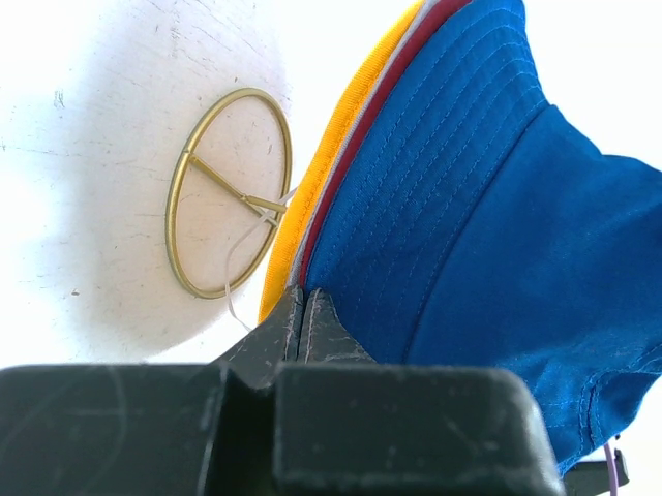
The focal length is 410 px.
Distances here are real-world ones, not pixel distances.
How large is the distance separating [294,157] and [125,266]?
0.596 ft

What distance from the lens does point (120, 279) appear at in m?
0.201

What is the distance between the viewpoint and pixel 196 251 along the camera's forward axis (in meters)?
0.252

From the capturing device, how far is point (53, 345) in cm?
17.5

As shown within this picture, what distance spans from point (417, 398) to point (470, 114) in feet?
0.475

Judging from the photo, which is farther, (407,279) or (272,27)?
(272,27)

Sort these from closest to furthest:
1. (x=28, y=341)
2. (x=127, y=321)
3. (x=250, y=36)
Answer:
1. (x=28, y=341)
2. (x=127, y=321)
3. (x=250, y=36)

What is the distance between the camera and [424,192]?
0.482 ft

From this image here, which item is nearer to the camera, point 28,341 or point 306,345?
point 306,345

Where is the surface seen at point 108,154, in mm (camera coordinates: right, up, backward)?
(-92, 42, -173)

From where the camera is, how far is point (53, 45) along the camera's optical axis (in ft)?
0.458

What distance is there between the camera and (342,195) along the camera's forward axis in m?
0.122

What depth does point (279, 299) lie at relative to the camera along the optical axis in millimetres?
125

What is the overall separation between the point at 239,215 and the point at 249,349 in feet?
0.693

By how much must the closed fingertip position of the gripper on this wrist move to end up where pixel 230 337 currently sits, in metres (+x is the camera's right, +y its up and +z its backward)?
(-0.070, -0.053, -0.180)

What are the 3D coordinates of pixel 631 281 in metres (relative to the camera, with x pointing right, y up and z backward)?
(0.135, -0.013, -0.175)

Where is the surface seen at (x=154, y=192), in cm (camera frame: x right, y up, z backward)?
(-8.6, 3.0, -20.5)

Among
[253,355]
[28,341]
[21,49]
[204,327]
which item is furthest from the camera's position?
[204,327]

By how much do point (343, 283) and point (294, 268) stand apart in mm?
22

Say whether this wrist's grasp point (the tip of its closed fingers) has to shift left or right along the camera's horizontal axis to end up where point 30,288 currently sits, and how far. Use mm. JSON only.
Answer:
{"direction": "left", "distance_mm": 110}

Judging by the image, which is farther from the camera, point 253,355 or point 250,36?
point 250,36

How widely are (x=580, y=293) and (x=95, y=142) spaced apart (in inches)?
8.49

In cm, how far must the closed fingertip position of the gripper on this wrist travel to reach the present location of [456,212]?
6.6

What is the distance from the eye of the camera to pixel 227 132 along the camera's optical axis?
0.247 m

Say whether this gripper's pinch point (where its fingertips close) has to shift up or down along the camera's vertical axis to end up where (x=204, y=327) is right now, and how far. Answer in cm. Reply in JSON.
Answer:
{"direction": "down", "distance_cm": 3.7}

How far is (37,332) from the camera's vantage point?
0.166 m

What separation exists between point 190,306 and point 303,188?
17.5cm
